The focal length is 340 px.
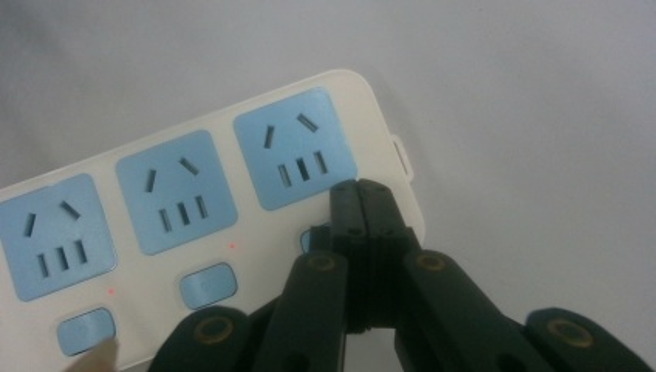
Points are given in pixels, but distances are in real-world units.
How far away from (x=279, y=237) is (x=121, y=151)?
0.06m

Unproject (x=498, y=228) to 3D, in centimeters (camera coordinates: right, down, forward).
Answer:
(7.1, 1.8, 13.9)

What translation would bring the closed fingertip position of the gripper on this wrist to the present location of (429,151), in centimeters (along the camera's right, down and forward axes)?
(3.4, -2.1, 3.0)

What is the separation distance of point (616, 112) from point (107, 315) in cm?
21.2

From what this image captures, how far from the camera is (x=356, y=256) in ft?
0.25

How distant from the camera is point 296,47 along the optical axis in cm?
14.6

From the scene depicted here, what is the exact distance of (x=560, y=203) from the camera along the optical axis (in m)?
0.14

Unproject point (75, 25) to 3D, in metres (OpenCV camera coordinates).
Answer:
(-0.111, -0.070, 0.147)

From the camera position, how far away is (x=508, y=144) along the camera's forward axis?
14.2 cm

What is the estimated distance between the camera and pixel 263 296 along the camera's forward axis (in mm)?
108

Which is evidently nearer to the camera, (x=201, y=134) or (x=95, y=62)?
(x=201, y=134)

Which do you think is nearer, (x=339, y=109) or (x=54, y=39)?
(x=339, y=109)

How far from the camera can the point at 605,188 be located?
14.1cm

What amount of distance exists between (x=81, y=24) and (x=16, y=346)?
0.13m

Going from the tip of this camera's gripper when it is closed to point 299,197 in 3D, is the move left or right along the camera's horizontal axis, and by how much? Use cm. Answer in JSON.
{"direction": "left", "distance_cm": 1.8}

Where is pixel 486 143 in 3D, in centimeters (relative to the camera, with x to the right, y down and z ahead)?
(6.8, -1.8, 14.2)

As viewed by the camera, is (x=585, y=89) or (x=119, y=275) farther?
(x=585, y=89)

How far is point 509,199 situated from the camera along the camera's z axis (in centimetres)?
14.0

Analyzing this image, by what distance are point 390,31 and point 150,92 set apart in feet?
0.35

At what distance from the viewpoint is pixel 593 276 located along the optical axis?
0.452ft

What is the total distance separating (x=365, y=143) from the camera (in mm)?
112

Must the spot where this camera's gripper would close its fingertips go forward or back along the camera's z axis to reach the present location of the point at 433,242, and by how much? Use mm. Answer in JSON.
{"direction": "forward", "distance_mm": 27}

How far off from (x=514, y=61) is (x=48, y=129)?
0.666 feet

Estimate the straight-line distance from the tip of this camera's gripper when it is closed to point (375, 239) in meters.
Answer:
0.04
